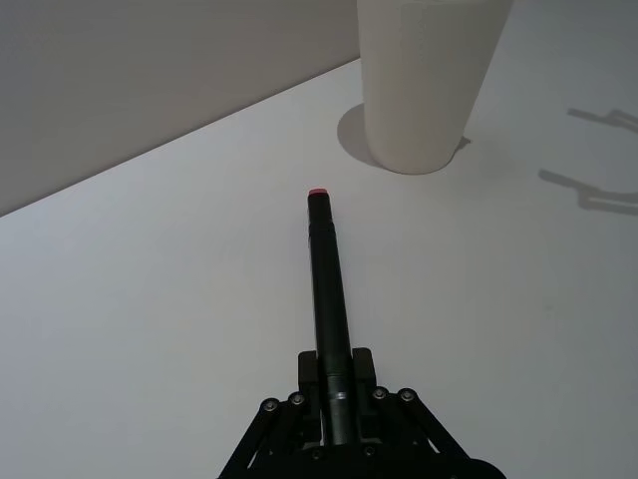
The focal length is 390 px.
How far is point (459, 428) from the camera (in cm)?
16.6
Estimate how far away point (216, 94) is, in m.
0.309
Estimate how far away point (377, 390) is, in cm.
14.8
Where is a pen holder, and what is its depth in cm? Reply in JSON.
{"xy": [430, 79], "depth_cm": 20.5}
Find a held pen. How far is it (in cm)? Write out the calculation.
Position in the image: (327, 284)
Endpoints: (314, 318), (346, 315)
Apparent size = sqrt((346 - 314)^2 + (318 - 315)^2) = 32 px
Real size: about 1.4 cm
Depth = focal length * real size / apparent size = 390 * 1.4 / 32 = 17.1 cm
